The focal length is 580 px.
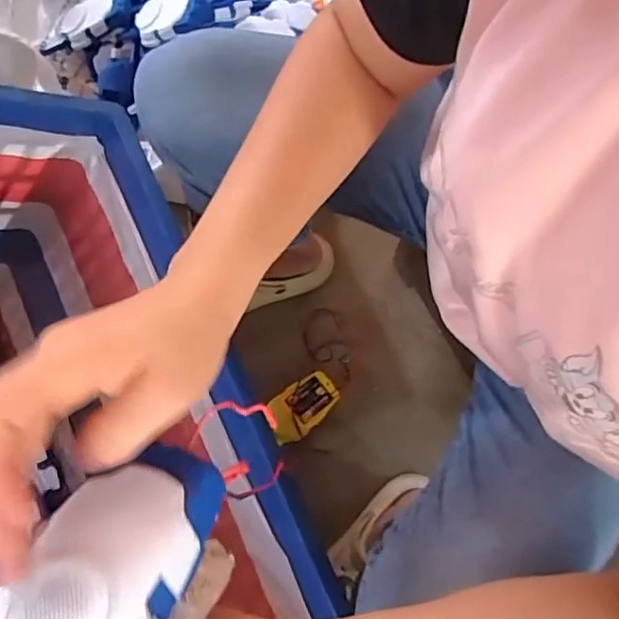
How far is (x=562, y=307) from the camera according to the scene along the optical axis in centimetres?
24.8

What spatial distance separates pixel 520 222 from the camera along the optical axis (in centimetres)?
24.8

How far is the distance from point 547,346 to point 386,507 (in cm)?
53.3

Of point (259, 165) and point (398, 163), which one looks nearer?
point (259, 165)

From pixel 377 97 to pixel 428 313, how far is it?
53.5 cm

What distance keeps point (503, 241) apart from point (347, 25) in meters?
0.164

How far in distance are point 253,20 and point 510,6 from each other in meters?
0.638

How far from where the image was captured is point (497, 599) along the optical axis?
0.326 metres

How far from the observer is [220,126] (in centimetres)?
43.0

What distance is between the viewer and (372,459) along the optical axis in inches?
31.07

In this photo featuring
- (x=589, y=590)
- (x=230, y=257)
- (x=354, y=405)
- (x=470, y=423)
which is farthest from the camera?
(x=354, y=405)

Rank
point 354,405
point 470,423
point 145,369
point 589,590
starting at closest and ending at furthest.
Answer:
point 145,369, point 589,590, point 470,423, point 354,405

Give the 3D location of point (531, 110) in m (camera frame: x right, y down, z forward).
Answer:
(0.083, -0.075, 0.219)

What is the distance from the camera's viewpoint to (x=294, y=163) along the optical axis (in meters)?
0.317

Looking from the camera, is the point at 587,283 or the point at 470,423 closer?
the point at 587,283

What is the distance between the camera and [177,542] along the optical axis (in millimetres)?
237

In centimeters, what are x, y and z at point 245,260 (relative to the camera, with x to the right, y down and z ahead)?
(-3.3, -2.5, 29.7)

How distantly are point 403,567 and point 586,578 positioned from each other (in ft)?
0.354

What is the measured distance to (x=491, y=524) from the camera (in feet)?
1.238

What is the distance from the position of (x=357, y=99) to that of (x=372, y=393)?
53.6cm

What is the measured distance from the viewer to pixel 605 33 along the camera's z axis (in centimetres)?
19.2

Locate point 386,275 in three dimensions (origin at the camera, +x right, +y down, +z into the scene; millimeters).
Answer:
(112, -50, 854)

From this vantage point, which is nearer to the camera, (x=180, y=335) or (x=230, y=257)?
(x=180, y=335)
